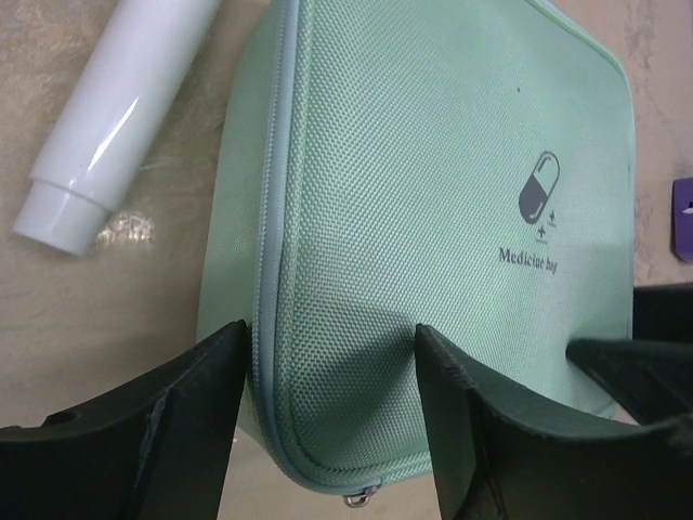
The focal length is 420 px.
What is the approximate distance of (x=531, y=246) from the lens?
0.659 feet

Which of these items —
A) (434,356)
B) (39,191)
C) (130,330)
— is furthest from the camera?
(130,330)

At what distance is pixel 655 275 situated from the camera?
0.527m

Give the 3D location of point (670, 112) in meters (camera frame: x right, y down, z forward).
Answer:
(0.437, -0.208, 0.575)

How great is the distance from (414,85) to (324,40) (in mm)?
40

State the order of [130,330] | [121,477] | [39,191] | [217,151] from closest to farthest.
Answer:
[121,477] → [39,191] → [130,330] → [217,151]

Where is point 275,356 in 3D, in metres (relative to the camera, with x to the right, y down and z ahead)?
(-0.023, 0.027, 0.122)

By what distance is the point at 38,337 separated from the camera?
16.5 centimetres

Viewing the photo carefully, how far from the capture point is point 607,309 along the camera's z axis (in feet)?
0.833

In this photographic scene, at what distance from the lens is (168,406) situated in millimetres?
83

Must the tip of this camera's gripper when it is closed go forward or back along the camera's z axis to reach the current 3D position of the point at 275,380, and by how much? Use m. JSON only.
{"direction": "back", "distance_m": 0.026}

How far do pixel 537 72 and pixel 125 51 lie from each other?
0.186 meters

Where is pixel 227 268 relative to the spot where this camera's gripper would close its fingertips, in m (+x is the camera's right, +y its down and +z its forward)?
(-0.038, -0.023, 0.008)

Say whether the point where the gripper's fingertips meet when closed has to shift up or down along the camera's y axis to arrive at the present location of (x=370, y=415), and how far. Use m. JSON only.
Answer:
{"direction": "down", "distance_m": 0.026}

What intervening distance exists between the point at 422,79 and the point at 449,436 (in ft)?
0.414

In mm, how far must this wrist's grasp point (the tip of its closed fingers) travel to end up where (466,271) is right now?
63

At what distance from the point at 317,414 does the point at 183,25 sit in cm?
16.0

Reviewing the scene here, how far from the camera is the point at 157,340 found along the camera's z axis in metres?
0.191

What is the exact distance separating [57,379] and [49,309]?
0.094 feet

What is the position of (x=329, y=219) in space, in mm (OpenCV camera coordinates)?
(-7, -14, 133)

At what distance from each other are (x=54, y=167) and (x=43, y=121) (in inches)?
1.42

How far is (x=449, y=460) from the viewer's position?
10.0 cm

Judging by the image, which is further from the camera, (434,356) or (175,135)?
(175,135)

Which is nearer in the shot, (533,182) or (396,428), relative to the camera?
(396,428)

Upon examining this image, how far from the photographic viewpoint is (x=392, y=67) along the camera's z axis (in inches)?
5.95

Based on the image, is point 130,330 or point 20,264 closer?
point 20,264

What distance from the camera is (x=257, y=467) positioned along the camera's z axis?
216 millimetres
